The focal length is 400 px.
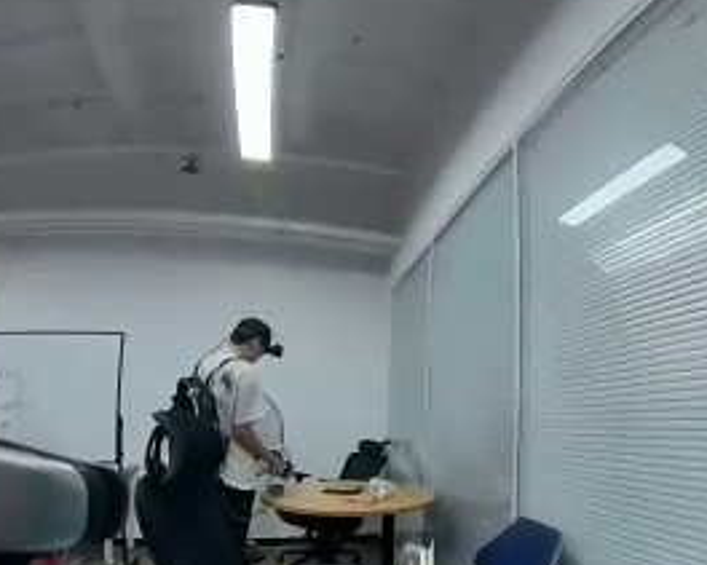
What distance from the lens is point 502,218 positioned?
185.2cm

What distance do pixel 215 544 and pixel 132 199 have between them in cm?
389.6

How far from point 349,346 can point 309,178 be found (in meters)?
1.64

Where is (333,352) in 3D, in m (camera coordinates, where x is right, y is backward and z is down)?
(-0.198, -3.829, 0.638)

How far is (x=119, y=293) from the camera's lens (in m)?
3.87

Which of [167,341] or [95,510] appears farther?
[167,341]

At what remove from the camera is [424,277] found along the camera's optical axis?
9.779 feet

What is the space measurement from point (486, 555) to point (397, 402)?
2.12 metres

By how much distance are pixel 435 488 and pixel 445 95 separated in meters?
2.78

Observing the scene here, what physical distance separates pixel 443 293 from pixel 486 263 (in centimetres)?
59.0

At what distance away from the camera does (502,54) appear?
2.12 meters

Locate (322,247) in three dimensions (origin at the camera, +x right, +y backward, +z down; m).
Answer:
(-0.305, -4.242, -0.348)

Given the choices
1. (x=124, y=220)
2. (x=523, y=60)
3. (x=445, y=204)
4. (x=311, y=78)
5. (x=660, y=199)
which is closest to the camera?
(x=660, y=199)

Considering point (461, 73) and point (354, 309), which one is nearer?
point (461, 73)

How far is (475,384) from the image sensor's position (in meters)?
1.83

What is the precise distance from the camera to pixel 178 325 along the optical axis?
149.94 inches

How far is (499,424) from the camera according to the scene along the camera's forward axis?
1524 mm

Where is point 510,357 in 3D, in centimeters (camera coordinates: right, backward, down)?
(63.2, -154.9, 28.2)

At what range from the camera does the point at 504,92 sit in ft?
6.58

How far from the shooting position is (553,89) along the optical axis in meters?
1.50

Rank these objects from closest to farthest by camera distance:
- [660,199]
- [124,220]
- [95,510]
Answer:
[95,510]
[660,199]
[124,220]

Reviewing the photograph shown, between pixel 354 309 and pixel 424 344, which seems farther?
pixel 354 309

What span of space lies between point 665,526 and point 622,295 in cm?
62.9
